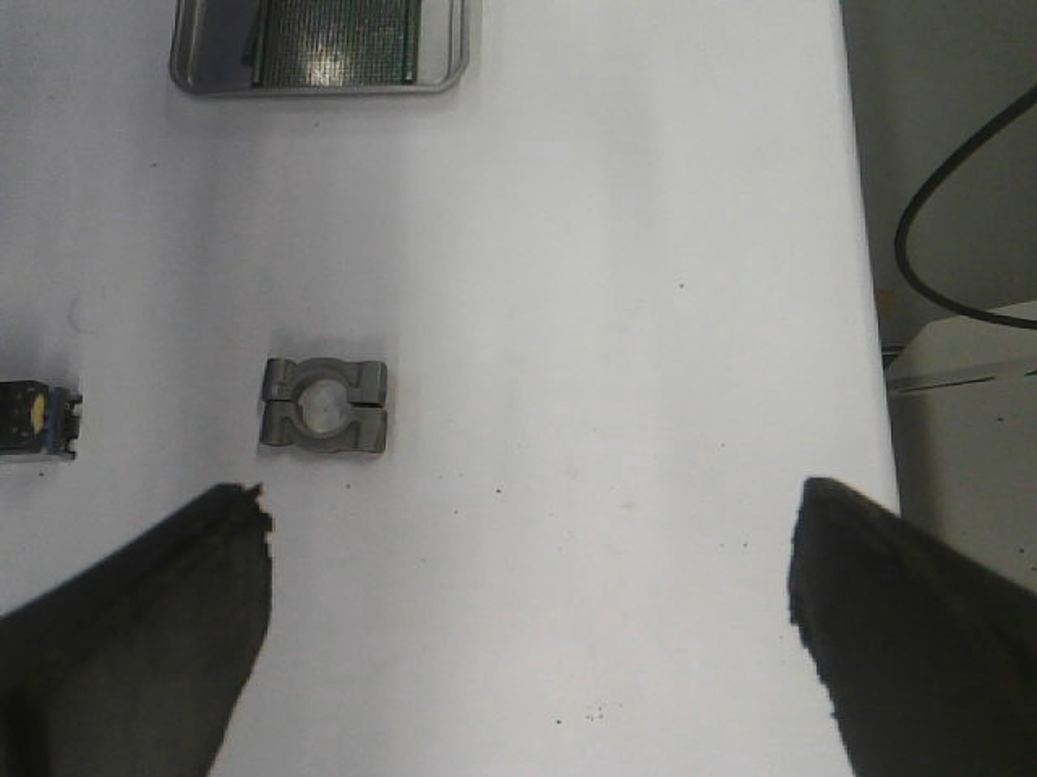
The grey metal clamp block at (x=362, y=424) is approximately 5.0 cm in width.
Of the grey metal clamp block at (x=362, y=424) and the silver metal tray at (x=235, y=47), the one in front from the camera's view is the grey metal clamp block.
The estimated distance from the grey metal clamp block at (x=362, y=424) to the silver metal tray at (x=235, y=47) is 20.4 cm.
